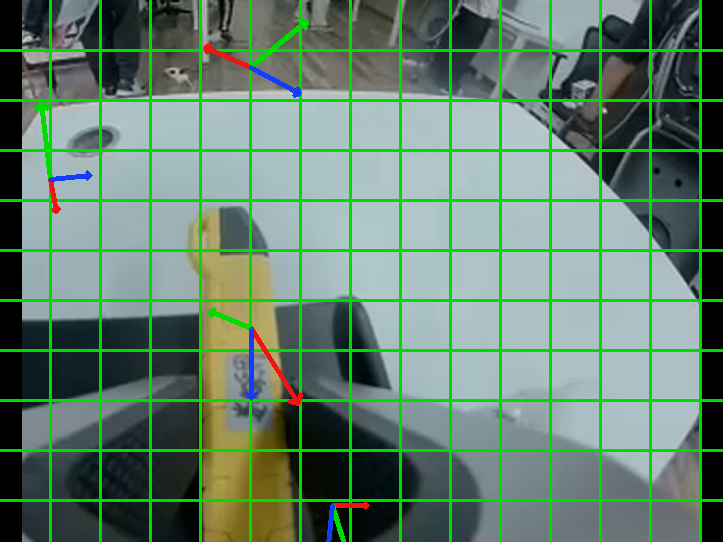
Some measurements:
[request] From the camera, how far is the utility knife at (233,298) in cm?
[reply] Approximately 10.5 cm
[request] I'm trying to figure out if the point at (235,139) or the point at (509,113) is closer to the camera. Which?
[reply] The point at (235,139)
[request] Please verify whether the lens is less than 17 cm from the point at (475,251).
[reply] No
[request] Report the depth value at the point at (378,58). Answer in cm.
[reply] Approximately 268.7 cm
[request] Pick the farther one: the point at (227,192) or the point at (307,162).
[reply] The point at (307,162)
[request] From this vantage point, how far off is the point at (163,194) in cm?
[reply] Approximately 24.7 cm
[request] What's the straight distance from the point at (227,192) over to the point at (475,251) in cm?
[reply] Approximately 24.8 cm
